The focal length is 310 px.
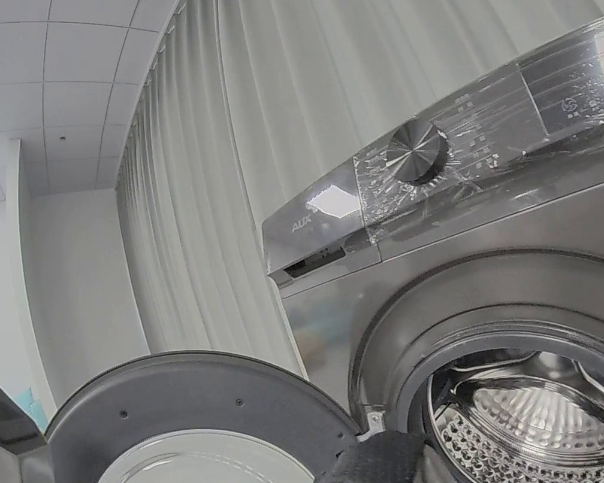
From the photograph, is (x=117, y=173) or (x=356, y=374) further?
(x=117, y=173)

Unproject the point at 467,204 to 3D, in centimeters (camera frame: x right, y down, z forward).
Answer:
(13.7, -3.4, 24.0)

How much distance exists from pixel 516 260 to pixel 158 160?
8.436ft

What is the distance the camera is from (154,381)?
0.325m

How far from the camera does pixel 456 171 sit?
0.240 metres

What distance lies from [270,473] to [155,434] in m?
0.135

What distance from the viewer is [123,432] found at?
300 mm

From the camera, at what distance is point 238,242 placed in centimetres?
143.6

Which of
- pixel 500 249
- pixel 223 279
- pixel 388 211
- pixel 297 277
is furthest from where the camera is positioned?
pixel 223 279

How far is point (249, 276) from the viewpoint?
4.563 feet

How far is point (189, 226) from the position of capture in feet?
6.294

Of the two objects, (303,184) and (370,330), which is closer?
(370,330)

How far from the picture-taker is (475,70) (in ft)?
2.200

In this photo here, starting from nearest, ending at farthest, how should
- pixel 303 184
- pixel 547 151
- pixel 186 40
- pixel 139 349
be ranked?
1. pixel 547 151
2. pixel 303 184
3. pixel 186 40
4. pixel 139 349

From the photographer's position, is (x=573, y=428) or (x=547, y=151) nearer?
(x=547, y=151)

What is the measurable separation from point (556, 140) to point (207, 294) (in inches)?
72.44

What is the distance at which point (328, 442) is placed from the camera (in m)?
0.338

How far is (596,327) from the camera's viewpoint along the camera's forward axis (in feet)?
0.550

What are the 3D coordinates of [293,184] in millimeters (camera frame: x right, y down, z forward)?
(-33, -193, 1085)

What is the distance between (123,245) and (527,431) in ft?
15.192

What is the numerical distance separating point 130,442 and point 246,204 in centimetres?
110.7

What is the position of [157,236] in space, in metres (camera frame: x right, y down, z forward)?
(-1.172, -0.059, 2.550)

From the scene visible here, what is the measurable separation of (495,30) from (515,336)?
0.744 m
